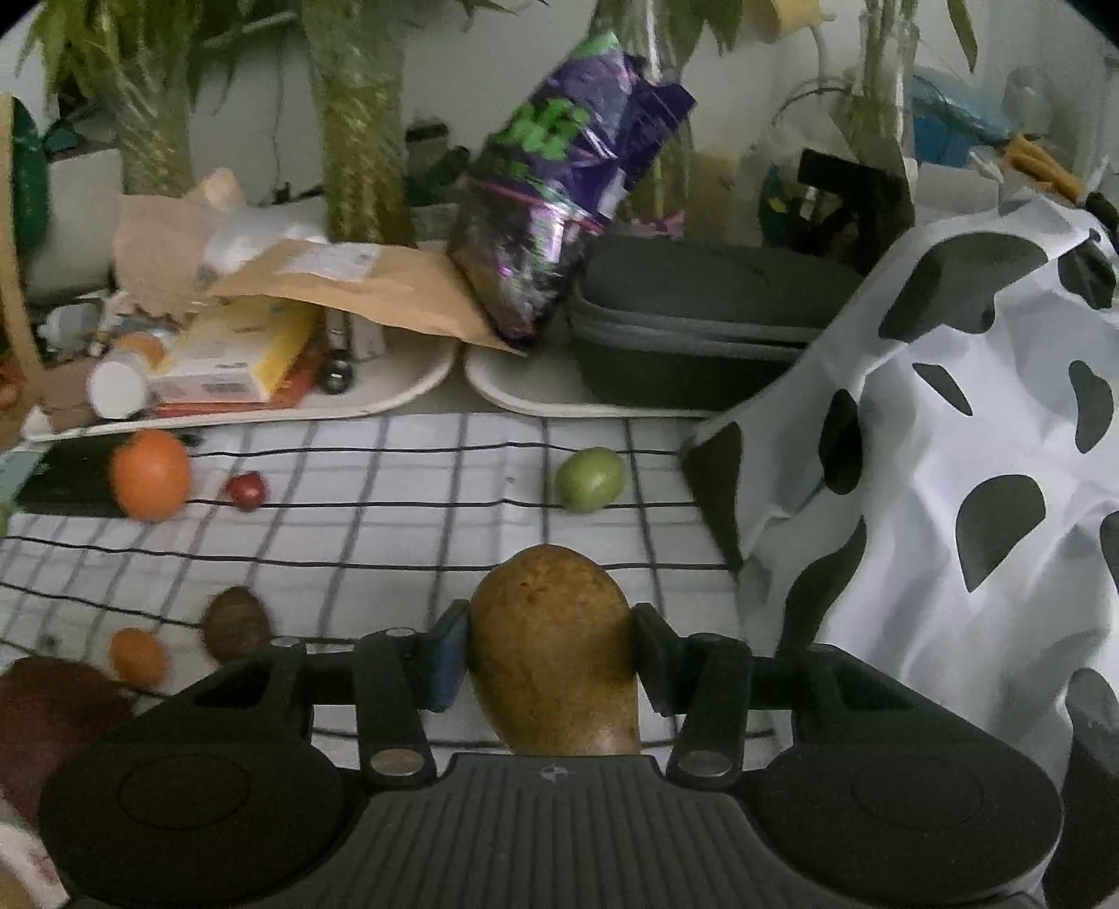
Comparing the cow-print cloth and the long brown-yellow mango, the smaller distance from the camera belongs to the long brown-yellow mango.
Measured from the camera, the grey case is 23.8 cm away.
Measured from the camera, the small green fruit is 23.4 cm away.
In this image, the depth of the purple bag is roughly 27.4 cm.
